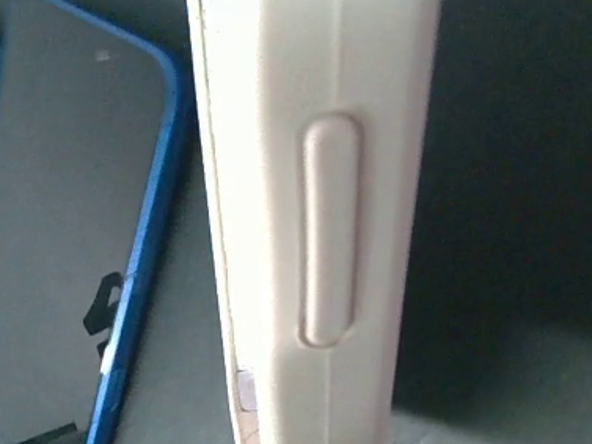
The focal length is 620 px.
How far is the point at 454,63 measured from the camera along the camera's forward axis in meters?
0.120

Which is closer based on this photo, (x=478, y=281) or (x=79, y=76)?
(x=478, y=281)

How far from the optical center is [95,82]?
0.547 ft

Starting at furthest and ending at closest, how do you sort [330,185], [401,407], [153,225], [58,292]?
[58,292] → [153,225] → [401,407] → [330,185]

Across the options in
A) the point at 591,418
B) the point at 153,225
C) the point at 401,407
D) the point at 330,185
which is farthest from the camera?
the point at 153,225

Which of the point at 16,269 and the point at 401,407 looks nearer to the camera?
the point at 401,407

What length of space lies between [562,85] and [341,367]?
3.09 inches

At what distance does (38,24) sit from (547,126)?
0.140m

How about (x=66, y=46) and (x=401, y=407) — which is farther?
(x=66, y=46)

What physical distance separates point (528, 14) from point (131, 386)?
0.143m

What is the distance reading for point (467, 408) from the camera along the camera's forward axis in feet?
0.405

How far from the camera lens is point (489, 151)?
0.386 feet

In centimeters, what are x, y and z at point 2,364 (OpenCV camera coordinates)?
(-9.9, 4.8, 20.8)

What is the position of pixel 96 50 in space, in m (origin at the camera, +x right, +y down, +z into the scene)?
(-0.051, -0.044, 0.165)

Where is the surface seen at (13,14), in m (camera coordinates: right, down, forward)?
(-0.080, -0.059, 0.184)

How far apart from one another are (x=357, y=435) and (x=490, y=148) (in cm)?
7.5

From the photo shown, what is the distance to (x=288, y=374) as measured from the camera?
0.056 m

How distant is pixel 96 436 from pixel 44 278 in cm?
5.0

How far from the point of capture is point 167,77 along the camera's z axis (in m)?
0.151

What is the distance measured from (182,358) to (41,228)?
60mm

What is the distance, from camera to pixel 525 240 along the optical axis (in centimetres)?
11.5

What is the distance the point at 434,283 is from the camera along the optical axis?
12.6 cm

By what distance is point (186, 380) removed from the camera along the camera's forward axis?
16.9 cm
